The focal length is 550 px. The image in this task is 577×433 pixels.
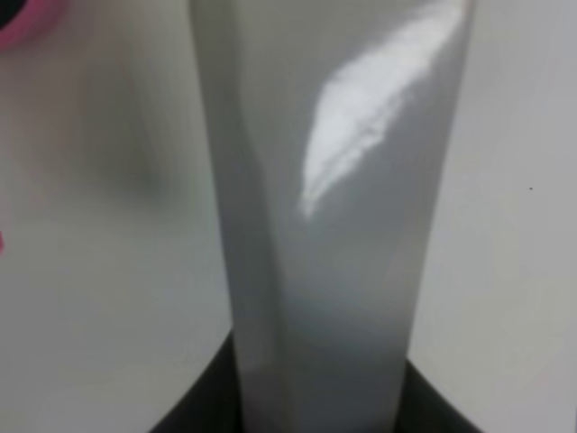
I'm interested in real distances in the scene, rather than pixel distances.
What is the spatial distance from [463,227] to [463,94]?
0.237ft

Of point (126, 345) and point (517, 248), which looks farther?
point (517, 248)

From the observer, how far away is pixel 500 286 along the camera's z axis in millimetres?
318

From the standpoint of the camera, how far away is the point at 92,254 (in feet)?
0.911

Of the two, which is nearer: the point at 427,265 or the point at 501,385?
the point at 501,385

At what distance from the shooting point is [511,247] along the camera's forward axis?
313mm

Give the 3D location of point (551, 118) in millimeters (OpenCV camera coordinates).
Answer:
(140, -53, 298)

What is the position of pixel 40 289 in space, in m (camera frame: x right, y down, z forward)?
(-0.125, 0.036, 0.278)

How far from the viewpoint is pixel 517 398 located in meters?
0.095

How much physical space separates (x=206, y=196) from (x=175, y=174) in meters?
0.019

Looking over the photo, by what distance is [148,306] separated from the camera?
289mm

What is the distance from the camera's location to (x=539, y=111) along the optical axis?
0.296m

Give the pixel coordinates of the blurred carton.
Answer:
(343, 225)

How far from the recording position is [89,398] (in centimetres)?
8.9

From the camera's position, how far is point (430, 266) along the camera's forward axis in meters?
0.308

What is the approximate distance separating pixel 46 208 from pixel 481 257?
0.760 feet

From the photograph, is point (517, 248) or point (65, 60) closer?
point (65, 60)

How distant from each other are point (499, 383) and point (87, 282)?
22.8cm
